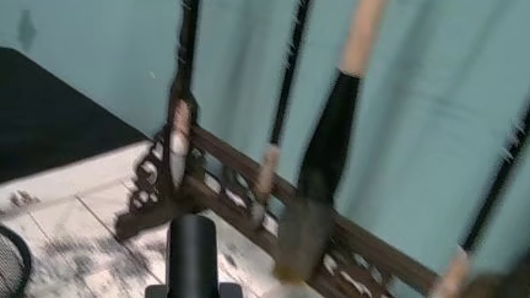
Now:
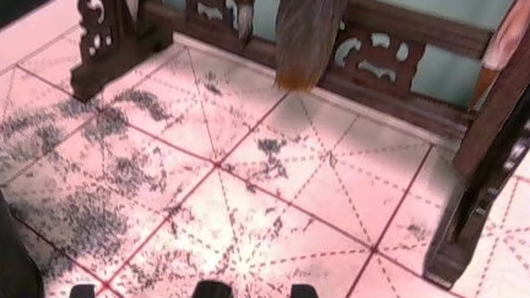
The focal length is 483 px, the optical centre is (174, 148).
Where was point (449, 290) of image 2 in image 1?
out of view
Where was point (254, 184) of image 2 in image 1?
out of view
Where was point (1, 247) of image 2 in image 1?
out of view
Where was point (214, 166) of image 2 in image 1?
out of view
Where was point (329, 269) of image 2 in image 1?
out of view
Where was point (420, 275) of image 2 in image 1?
out of view
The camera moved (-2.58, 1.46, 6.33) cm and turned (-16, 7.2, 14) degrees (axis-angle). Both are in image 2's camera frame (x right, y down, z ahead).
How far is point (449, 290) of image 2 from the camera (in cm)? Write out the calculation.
In image 1: out of view, so can't triangulate
Depth ≈ 23.4 cm
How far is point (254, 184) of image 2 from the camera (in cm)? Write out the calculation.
In image 1: out of view, so can't triangulate
Depth ≈ 28.8 cm
